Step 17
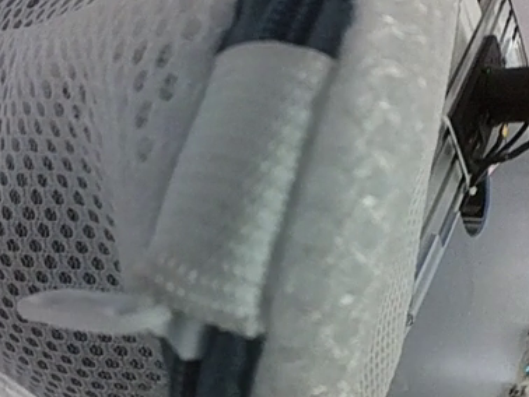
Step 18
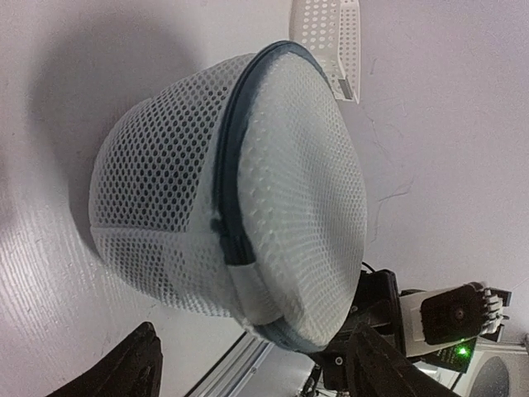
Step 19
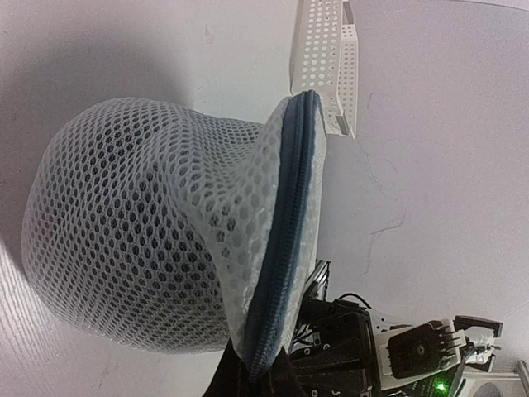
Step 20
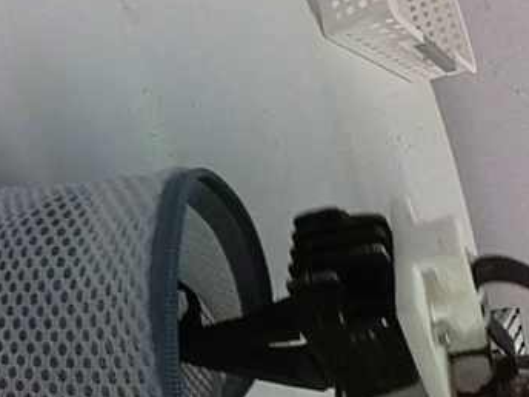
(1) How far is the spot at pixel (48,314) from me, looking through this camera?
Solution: Its depth is about 108 mm.
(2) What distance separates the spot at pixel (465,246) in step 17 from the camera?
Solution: 472 mm or so.
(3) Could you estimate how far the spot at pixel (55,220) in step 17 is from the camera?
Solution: The camera is 70 mm from the spot at pixel (55,220) in step 17.
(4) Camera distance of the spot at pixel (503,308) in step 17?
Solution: Somewhere near 598 mm.
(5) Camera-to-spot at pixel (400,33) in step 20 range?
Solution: 481 mm from the camera.
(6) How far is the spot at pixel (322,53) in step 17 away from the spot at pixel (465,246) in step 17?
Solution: Approximately 478 mm.
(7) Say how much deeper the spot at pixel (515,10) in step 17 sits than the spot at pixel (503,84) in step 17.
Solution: Around 112 mm deeper.
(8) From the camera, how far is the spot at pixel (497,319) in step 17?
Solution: Estimated at 582 mm.
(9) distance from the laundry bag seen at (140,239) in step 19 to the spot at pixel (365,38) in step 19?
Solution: It's about 764 mm.
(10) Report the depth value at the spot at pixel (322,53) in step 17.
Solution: Estimated at 45 mm.
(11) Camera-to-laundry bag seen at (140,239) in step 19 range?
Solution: It's roughly 95 mm from the lens.
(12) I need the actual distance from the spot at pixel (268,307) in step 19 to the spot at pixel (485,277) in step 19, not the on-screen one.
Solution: Roughly 811 mm.
